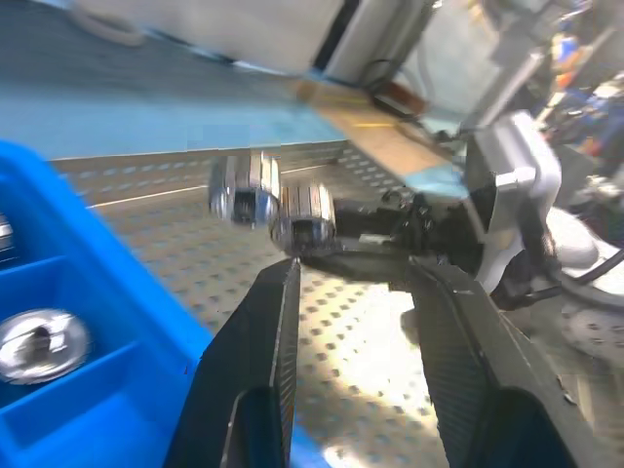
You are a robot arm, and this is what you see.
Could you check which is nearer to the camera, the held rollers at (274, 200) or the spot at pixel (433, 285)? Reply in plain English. Between the held rollers at (274, 200) and the spot at pixel (433, 285), the one closer to the camera is the spot at pixel (433, 285).
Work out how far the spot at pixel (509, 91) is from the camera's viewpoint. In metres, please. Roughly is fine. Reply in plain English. Looking through the camera, the spot at pixel (509, 91) is about 0.93 m away.
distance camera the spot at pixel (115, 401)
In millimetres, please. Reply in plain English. Relative to the camera, the spot at pixel (115, 401) sits at a depth of 162 mm.
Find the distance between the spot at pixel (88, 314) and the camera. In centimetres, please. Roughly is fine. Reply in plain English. The range from the camera to the spot at pixel (88, 314) is 17 cm.
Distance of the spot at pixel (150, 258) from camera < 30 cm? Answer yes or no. yes
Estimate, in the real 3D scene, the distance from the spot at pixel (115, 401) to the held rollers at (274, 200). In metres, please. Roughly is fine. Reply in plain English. The Euclidean distance from the spot at pixel (115, 401) to the held rollers at (274, 200) measures 0.11 m.
